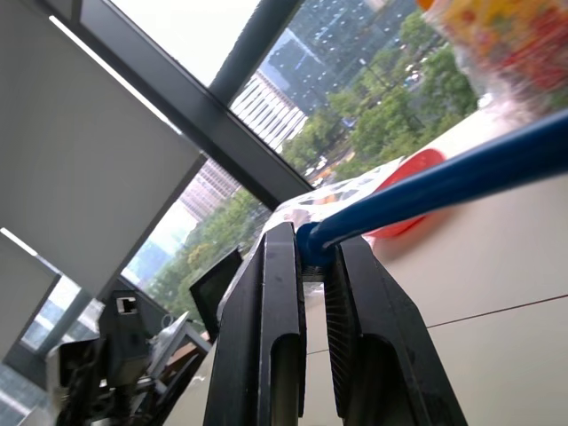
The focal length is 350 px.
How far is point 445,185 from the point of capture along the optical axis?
0.167ft

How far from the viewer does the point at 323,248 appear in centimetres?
7.6

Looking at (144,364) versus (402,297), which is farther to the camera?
(144,364)

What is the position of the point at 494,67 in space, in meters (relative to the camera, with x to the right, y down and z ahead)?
(0.205, -0.138, 0.331)

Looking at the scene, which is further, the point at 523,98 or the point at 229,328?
the point at 523,98

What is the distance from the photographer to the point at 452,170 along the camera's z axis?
0.051 m

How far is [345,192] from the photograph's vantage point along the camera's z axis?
1.881ft

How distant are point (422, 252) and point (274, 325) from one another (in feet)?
1.214

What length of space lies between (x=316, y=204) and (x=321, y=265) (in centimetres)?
54.5

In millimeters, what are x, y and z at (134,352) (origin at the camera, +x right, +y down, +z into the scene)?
(-95, 91, 227)

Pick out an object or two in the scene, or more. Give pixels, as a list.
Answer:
- blue Ethernet cable (443,182)

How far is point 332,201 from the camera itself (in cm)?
59.1

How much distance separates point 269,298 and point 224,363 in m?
0.014

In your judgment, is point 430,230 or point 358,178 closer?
point 430,230

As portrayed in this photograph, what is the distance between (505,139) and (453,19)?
34.7 cm

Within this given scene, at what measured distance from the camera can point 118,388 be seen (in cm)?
23.7

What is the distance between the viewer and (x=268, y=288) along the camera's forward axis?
0.068m

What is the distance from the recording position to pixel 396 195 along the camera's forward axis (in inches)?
2.29
